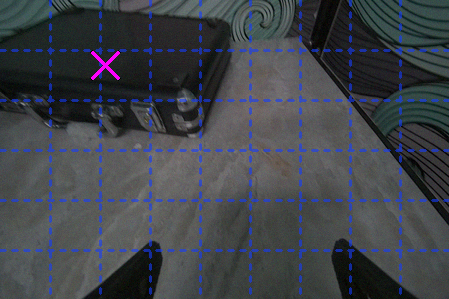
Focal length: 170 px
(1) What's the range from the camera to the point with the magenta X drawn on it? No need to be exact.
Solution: 0.21 m.
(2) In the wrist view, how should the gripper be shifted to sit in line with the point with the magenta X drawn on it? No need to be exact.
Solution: 0.17 m to the left and 0.08 m up.
